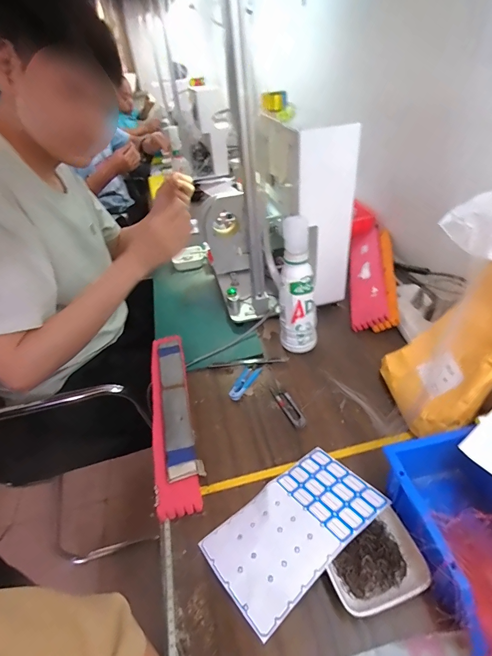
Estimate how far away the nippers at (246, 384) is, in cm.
61.0
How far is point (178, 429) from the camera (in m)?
0.555
